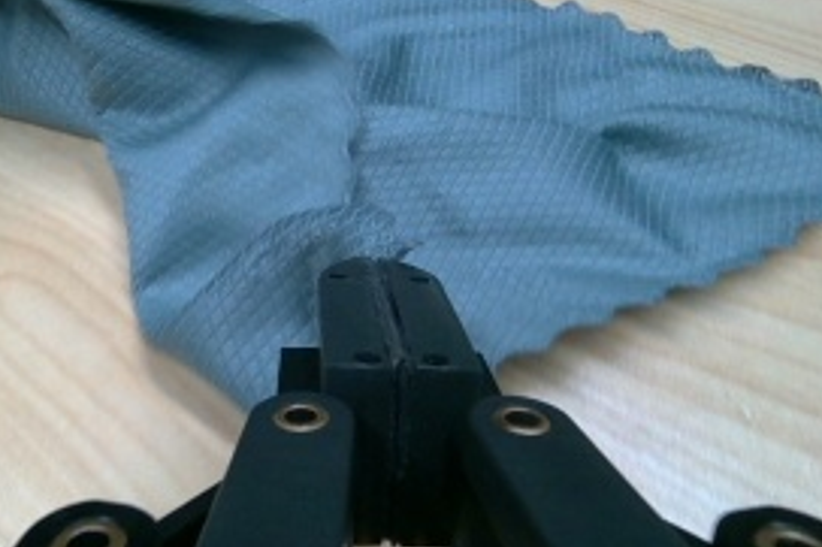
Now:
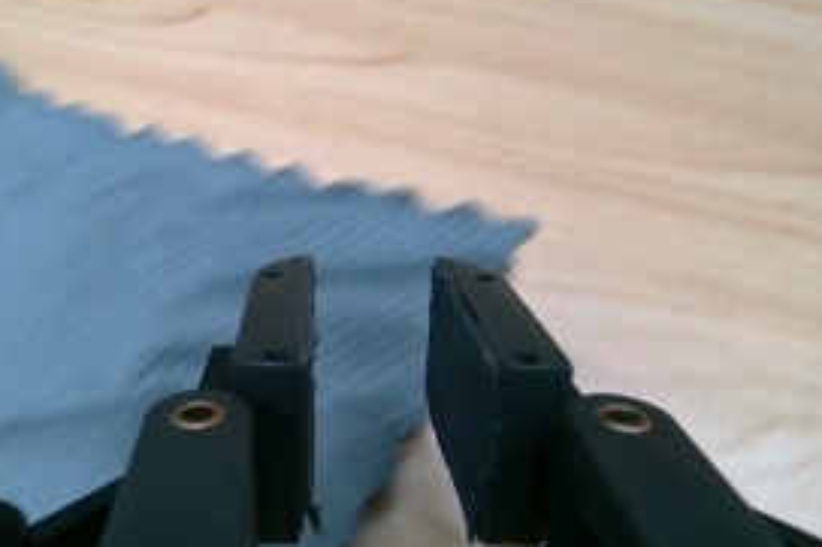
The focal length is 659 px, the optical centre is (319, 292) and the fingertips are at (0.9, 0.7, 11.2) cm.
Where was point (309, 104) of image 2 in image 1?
[687, 8]
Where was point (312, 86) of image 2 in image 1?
out of view
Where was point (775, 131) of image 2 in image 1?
out of view
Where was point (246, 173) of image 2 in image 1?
[663, 46]
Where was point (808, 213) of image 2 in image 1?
out of view
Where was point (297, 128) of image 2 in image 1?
[677, 24]
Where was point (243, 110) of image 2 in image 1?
[631, 4]
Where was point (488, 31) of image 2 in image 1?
out of view
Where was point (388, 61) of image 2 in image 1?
out of view
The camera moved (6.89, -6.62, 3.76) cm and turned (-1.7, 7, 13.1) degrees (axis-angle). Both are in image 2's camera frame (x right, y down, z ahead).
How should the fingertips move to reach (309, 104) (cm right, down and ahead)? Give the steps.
In image 1: (687, 8)
Lens distortion: small
Without the rotation = (687, 8) rotated by (1.7, -7, -13.1) degrees = (521, -65)
Shift in x = 521 - 309 = 212 px
Pixels from centre = 521 - 319 = 202 px
Depth = (focal length · move right - pixels from centre · move ahead) / shift = (659 · 6.89 - 202 · 3.76) / 212 = (4540.51 - 759.52) / 212 = 3780.99 / 212 = 17.8 cm
Right of the camera = (x - centre x) · depth / focal length = (309 - 319) · 17.8 / 659 = -0.3 cm
Down from the camera = (y - centre y) · depth / focal length = (104 - 292) · 17.8 / 659 = -5.1 cm
Offset = (right, down, depth) - fingertips = (-0.3, -5.1, 17.8) - (0.9, 0.7, 11.2) = (-1.2, -5.8, 6.6) cm
Would the fingertips close on that exact spot? no
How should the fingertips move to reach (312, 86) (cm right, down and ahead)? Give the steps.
In image 1: out of view, so can't triangulate
Estimated depth ≈ 17.9 cm
Right of the camera = (x - centre x) · depth / focal length = (312 - 319) · 17.9 / 659 = -0.2 cm
Down from the camera = (y - centre y) · depth / focal length = (86 - 292) · 17.9 / 659 = -5.6 cm
Offset = (right, down, depth) - fingertips = (-0.2, -5.6, 17.9) - (0.9, 0.7, 11.2) = (-1.1, -6.3, 6.7) cm
Would the fingertips close on that exact spot? no
